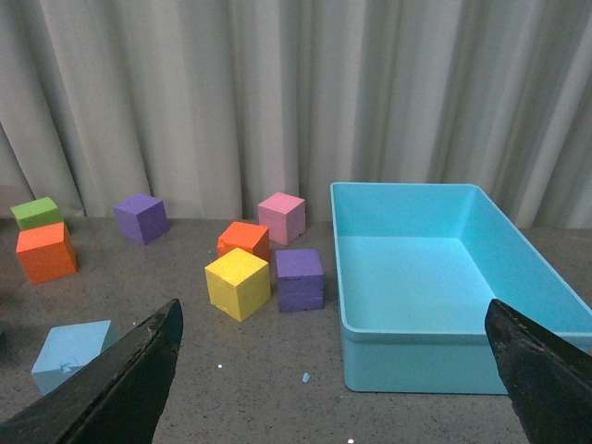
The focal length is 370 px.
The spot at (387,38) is 31.3 centimeters above the table.
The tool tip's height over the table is 27.2 centimeters.
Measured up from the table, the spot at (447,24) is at 33.3 centimeters.
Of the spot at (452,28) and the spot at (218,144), the spot at (218,144) is lower.
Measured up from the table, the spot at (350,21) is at 33.6 centimeters.
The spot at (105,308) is 0.0 centimeters above the table.
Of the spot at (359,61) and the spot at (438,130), the spot at (359,61) is higher.
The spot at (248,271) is 6.4 centimeters above the table.
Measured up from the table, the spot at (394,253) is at 0.0 centimeters.
